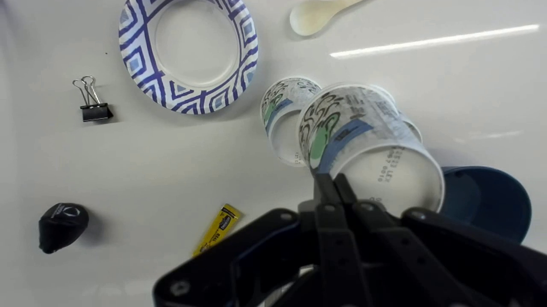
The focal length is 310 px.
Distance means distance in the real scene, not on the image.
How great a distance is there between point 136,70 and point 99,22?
7.8 cm

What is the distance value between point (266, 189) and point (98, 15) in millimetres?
299

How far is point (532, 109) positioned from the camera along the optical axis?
1.326ft

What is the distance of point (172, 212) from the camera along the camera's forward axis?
0.47 meters

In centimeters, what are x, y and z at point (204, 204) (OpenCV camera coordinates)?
(-10.6, 7.2, 46.2)

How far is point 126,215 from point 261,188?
0.21 metres

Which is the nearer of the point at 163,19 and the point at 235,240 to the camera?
the point at 235,240

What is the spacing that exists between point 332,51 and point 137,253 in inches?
16.48

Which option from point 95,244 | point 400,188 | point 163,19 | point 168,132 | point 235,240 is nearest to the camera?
point 235,240

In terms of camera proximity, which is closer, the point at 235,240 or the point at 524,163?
the point at 235,240

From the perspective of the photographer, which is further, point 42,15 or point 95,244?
point 95,244

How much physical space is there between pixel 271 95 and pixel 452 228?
0.930 ft

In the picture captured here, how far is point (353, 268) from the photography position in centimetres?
8.5

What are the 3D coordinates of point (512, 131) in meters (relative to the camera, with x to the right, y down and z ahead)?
(0.314, -0.033, 0.417)

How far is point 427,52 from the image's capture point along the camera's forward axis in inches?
14.92

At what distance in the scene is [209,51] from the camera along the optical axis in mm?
376

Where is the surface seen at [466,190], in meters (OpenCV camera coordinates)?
(0.271, 0.049, 0.448)

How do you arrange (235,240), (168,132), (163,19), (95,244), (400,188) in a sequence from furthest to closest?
(95,244)
(168,132)
(163,19)
(400,188)
(235,240)

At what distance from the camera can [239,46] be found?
1.206ft

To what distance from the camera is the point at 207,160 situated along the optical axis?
434 mm

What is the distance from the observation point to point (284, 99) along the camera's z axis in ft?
1.06

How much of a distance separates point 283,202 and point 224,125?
0.14 meters

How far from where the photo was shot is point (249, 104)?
1.326 feet
